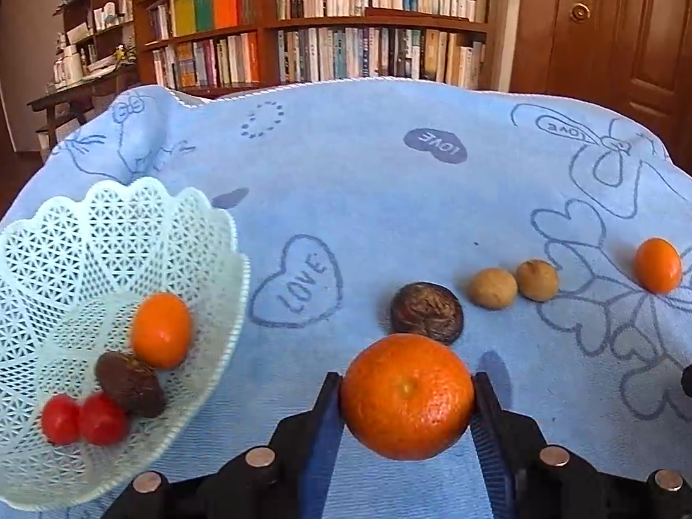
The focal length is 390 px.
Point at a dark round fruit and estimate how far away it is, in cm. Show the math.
Position in the image: (426, 313)
Opposite edges: (390, 303), (463, 319)
Size in pixels = √((463 − 390)² + (319 − 303)²) = 75 px
Actual size ≈ 4.0 cm
Distance from the camera = focal length × actual size ÷ size in pixels = 390 × 4.0 ÷ 75 = 20.8 cm
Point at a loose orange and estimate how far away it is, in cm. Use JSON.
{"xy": [658, 265], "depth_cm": 23.7}
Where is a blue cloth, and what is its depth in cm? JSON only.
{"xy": [377, 202], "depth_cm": 30.0}
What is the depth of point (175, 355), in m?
0.169
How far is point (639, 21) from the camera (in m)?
0.877
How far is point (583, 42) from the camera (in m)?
1.007
